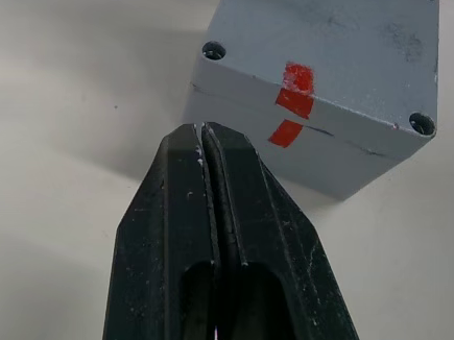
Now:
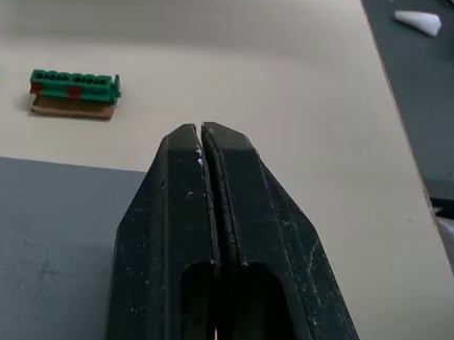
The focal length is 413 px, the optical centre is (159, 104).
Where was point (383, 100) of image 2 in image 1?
out of view
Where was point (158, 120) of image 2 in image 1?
out of view
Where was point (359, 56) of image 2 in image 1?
out of view
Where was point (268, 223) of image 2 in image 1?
on the gripper
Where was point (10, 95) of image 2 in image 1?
out of view
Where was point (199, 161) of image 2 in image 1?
on the gripper
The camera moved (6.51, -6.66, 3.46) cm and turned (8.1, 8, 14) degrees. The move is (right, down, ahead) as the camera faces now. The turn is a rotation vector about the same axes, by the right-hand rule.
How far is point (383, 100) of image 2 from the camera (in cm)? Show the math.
Match in image 1: out of view, so can't triangulate
Estimated depth: about 24.7 cm
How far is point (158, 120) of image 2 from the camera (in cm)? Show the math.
Match in image 1: out of view, so can't triangulate
Estimated depth: about 22.7 cm
